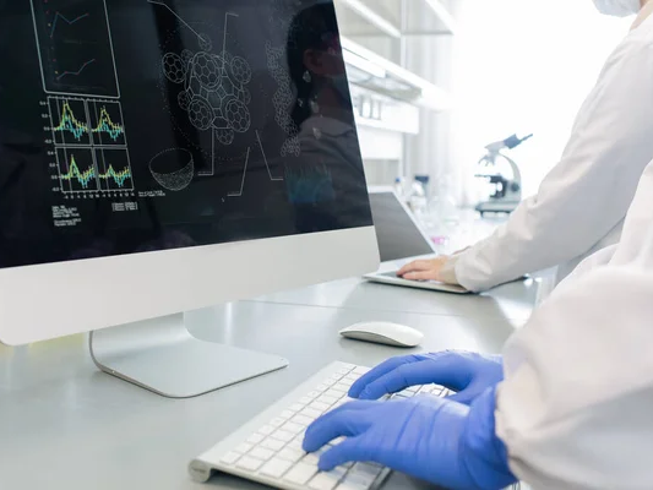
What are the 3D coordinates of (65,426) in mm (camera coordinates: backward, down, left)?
(-566, 182, 261)

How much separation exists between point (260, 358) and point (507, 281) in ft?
2.43

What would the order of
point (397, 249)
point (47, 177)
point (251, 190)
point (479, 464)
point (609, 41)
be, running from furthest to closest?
point (609, 41)
point (397, 249)
point (251, 190)
point (47, 177)
point (479, 464)

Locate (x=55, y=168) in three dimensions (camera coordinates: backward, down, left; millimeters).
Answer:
(-554, -75, 266)

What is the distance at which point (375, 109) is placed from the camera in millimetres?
3064

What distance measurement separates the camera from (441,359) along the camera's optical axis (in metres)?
0.62

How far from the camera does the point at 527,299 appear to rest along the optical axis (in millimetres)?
1248

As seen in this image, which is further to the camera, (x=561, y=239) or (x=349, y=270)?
(x=561, y=239)

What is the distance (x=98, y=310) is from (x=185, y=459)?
0.18 metres

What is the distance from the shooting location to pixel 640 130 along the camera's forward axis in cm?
108

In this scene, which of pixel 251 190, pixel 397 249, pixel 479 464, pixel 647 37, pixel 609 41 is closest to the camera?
pixel 479 464

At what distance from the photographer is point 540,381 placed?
0.45m

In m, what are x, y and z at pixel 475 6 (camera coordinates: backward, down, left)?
(-3.67, -1.58, -0.99)

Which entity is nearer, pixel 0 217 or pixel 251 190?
pixel 0 217

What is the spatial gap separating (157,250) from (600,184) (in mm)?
913

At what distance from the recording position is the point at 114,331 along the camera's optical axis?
73 cm

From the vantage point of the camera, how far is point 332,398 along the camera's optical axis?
23.1 inches

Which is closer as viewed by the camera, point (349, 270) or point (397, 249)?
point (349, 270)

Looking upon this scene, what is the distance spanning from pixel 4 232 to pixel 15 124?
10 centimetres

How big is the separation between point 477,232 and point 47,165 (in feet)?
6.93

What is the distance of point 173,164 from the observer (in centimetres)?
66

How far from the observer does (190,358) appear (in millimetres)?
739

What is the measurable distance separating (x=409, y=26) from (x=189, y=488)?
2.74 m
